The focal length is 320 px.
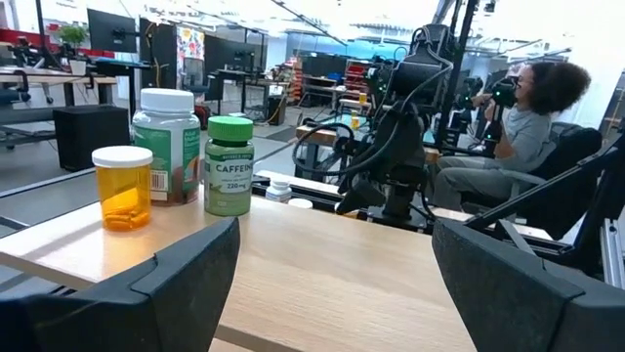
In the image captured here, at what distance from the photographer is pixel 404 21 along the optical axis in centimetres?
412.6

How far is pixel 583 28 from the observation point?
10.737ft

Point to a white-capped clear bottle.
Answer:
[166,147]

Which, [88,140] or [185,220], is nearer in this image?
[185,220]

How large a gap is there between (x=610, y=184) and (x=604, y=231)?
0.282 feet

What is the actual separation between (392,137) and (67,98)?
13.473 ft

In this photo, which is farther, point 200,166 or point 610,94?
point 610,94

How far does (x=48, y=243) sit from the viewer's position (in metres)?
0.24

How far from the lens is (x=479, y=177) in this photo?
4.383 feet

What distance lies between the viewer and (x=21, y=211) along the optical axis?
1.97 meters

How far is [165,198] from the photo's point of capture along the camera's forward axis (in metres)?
0.32

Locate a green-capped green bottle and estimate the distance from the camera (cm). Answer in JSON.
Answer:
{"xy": [229, 164], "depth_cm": 31.1}

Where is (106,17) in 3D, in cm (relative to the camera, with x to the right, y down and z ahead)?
(-225.8, -175.1, 339.8)

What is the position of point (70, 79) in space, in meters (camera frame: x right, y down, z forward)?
(-2.350, -0.949, 3.012)

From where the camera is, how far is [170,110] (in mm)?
303

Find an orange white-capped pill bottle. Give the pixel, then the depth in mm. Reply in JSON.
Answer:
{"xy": [123, 186], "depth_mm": 267}

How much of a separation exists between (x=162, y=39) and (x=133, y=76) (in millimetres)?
543

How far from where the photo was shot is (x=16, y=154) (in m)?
2.88

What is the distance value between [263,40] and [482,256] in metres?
4.84

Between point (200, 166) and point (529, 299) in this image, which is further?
point (200, 166)
